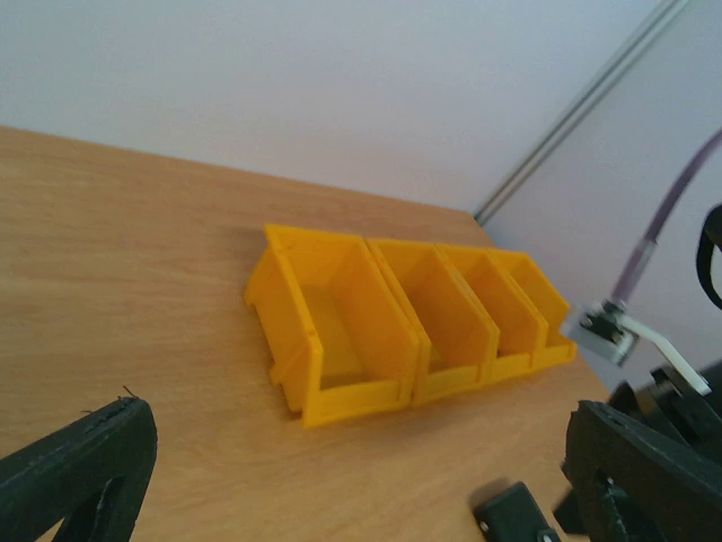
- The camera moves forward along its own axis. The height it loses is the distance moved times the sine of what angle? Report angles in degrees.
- 34 deg
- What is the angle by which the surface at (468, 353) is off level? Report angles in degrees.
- 90 deg
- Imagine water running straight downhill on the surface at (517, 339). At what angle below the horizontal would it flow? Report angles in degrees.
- 89 deg
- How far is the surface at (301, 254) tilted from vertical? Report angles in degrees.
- 1 deg
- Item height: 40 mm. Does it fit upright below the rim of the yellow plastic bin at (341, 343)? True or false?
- True
